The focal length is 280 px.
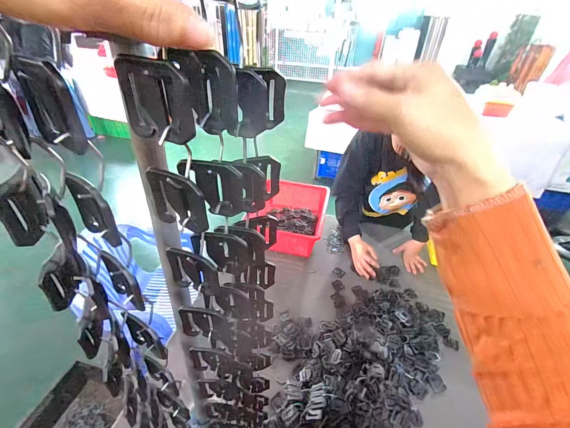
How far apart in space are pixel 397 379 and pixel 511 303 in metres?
0.687

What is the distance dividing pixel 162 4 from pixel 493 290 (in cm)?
24.8

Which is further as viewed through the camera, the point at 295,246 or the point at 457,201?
the point at 295,246

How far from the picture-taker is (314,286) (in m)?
1.017

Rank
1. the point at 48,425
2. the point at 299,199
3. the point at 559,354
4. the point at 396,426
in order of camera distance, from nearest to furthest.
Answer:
the point at 559,354 → the point at 396,426 → the point at 48,425 → the point at 299,199

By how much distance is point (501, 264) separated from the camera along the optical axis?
0.192 m

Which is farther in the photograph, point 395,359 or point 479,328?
point 395,359

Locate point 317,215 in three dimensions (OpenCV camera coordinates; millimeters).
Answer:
(155, 7, 1366)

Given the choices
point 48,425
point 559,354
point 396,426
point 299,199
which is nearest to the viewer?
point 559,354

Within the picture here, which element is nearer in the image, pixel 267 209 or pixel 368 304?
pixel 368 304

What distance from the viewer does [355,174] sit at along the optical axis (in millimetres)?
1075

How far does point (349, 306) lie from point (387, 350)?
7.32 inches

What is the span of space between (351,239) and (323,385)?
0.540 meters

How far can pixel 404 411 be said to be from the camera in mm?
694

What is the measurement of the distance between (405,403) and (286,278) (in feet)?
1.642

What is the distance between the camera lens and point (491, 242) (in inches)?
7.53

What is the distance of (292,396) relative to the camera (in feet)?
2.316

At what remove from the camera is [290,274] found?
105.0cm

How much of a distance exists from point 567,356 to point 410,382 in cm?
68.6

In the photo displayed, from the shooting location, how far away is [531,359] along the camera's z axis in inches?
7.33

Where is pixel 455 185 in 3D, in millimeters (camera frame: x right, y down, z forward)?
(119, -20, 198)

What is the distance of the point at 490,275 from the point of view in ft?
0.641

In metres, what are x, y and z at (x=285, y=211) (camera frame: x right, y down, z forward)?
(0.001, -0.014, 1.410)
